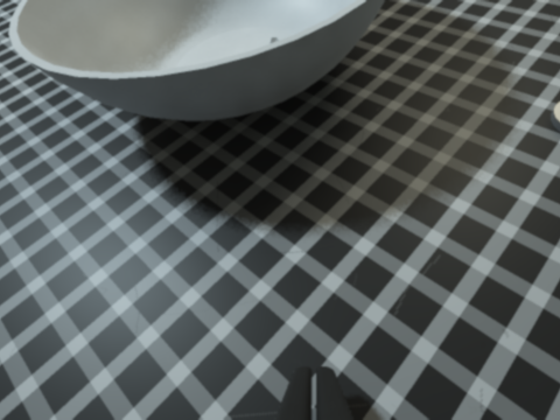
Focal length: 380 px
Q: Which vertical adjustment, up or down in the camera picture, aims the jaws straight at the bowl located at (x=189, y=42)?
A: It has to go up to point at the bowl.
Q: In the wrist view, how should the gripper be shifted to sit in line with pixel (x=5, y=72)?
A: The offset is 19.3 centimeters to the left and 9.4 centimeters up.
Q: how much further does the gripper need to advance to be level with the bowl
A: Looks like 14.8 centimeters.
